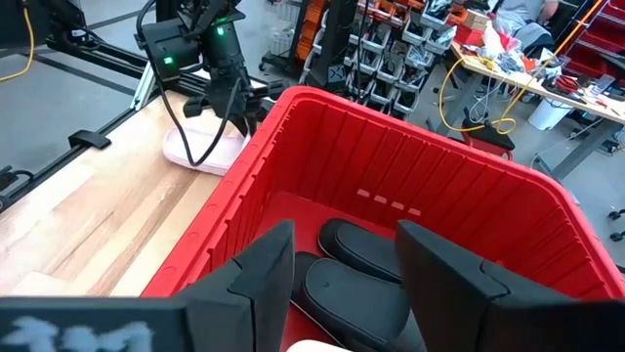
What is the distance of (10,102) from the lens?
167.5cm

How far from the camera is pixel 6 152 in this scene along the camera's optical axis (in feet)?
4.714

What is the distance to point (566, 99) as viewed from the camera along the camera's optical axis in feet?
6.922

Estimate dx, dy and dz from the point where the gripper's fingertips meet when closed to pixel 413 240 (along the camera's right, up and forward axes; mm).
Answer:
(18, 1, -21)

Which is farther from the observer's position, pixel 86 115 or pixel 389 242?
pixel 86 115

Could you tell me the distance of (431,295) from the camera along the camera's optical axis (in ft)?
0.261

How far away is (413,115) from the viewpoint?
9.375ft

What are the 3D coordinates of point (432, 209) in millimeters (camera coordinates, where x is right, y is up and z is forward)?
(199, -54, 526)

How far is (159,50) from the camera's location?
0.434m

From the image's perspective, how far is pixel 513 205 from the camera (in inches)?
18.88

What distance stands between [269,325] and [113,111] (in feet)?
7.056

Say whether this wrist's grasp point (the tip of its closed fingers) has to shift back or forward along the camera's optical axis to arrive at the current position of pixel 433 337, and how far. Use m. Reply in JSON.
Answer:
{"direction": "back", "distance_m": 0.030}

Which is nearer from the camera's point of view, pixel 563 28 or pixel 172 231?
pixel 172 231

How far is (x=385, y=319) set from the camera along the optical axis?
352 millimetres

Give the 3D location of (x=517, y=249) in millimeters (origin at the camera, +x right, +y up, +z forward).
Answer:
(309, -110, 474)

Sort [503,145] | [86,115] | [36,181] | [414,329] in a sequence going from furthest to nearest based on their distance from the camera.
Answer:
[503,145]
[86,115]
[36,181]
[414,329]

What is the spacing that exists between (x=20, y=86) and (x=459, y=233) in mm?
2375

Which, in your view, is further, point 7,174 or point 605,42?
point 605,42

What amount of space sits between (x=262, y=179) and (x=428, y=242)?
0.282 meters

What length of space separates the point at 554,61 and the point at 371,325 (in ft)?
9.251

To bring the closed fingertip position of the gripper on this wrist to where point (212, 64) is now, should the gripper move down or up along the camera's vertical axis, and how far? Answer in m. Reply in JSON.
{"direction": "up", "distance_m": 0.189}

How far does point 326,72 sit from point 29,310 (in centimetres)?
64.2

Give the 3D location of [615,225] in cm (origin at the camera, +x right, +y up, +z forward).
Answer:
(249.0, -39.6, 256.5)

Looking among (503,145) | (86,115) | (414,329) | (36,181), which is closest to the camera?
(414,329)

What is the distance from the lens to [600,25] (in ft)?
9.635

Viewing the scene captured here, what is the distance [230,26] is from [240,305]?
48.4 centimetres

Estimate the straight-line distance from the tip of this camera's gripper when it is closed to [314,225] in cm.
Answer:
42.9
